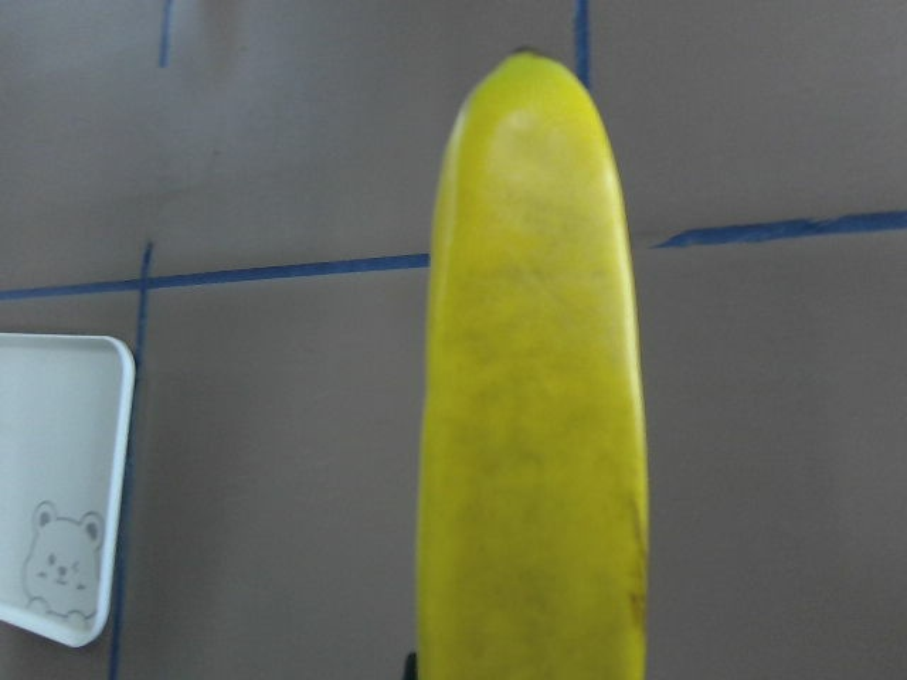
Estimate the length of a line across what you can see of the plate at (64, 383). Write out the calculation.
Physical span ≈ 32.1 cm
Edge pixels: (67, 336), (67, 643)
Span in pixels = 643 − 336 = 307 px
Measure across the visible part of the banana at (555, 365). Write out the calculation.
Physical span ≈ 4.3 cm
Edge pixels: (427, 365), (638, 365)
Span in pixels = 638 − 427 = 211 px
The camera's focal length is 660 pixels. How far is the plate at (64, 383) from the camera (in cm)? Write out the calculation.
Distance = focal length × physical span ÷ span in pixels = 660 × 32.1 ÷ 307 = 69.0 cm
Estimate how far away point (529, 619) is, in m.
0.115
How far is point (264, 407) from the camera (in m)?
0.553
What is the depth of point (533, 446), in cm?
11.9
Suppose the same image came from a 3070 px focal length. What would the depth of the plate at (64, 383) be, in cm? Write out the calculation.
Distance = focal length × physical span ÷ span in pixels = 3070 × 32.1 ÷ 307 = 321.0 cm
